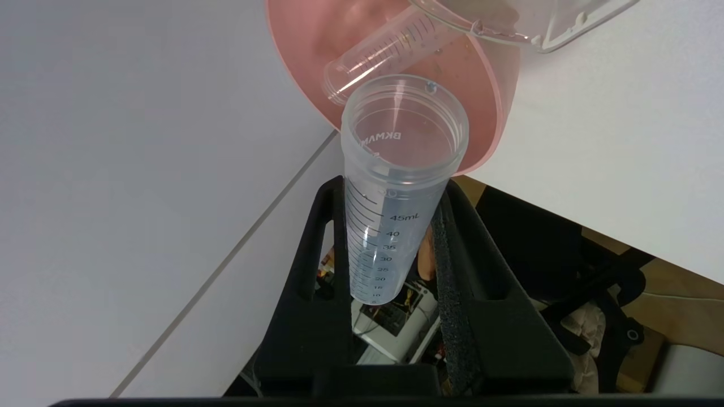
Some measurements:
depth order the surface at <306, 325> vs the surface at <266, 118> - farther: The surface at <266, 118>
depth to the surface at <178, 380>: 15 in
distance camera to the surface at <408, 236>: 5 in
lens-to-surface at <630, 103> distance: 8 in
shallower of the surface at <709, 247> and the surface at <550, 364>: The surface at <550, 364>
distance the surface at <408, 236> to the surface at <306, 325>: 2 in
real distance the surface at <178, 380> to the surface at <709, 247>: 19 in
